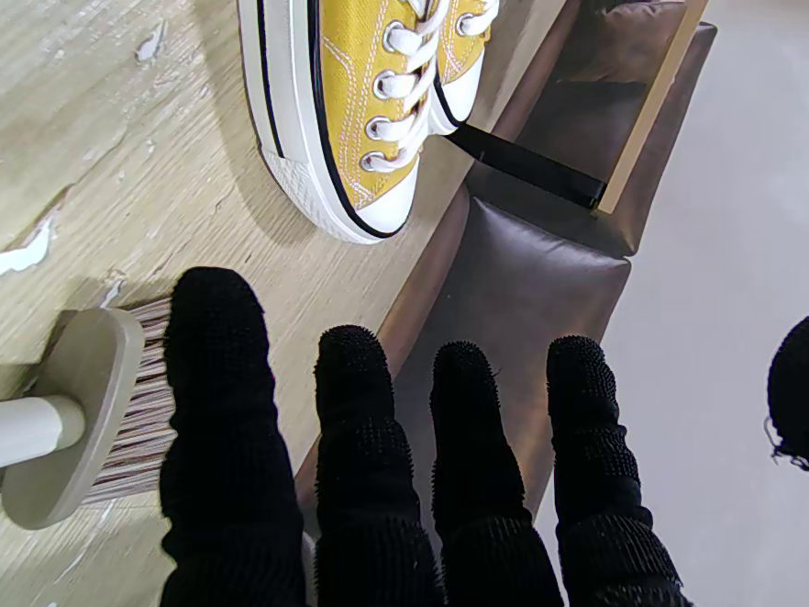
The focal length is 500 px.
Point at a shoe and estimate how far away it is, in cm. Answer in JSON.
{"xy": [340, 53], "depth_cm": 18.2}
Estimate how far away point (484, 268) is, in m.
0.567
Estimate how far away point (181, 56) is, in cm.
16.5
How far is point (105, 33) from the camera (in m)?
0.138
